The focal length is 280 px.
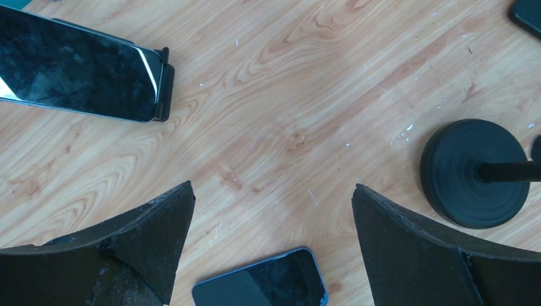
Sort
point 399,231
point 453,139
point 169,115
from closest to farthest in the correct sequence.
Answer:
point 399,231
point 453,139
point 169,115

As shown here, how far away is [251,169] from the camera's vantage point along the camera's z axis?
0.32 m

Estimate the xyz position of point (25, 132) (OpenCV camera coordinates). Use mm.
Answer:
(-317, -29, 347)

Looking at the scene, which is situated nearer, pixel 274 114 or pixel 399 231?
pixel 399 231

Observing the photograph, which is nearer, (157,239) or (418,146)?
(157,239)

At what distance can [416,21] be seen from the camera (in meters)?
0.30

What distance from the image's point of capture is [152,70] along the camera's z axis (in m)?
0.26

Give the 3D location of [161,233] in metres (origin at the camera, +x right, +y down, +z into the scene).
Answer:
(-0.044, 0.030, 0.106)

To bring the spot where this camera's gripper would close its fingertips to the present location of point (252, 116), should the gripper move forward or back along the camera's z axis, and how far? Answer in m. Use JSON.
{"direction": "forward", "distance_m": 0.171}

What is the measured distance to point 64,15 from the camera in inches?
13.49

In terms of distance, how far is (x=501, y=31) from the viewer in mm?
296

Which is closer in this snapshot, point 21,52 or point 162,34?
point 21,52

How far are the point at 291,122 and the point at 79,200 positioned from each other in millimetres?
279

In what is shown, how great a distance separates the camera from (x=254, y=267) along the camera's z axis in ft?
1.02

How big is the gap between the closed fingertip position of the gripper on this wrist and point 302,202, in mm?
173

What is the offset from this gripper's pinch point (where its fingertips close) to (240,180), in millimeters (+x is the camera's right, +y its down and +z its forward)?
(-40, 12, 172)

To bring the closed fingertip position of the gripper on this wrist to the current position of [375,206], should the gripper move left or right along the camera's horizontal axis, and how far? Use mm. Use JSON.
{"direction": "right", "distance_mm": 44}

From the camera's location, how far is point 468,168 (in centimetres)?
28.4

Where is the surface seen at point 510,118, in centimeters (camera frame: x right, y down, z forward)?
(25.4, -4.0, 29.5)

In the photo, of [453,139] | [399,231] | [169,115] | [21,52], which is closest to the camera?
[399,231]

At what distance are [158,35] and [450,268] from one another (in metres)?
0.37

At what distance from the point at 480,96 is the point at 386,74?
10.3 centimetres

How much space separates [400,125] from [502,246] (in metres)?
0.25

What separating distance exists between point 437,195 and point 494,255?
26.0 centimetres

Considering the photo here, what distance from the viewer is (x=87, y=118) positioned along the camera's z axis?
0.34 metres

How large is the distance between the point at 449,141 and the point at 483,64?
9.7 cm

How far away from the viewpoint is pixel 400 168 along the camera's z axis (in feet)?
1.00
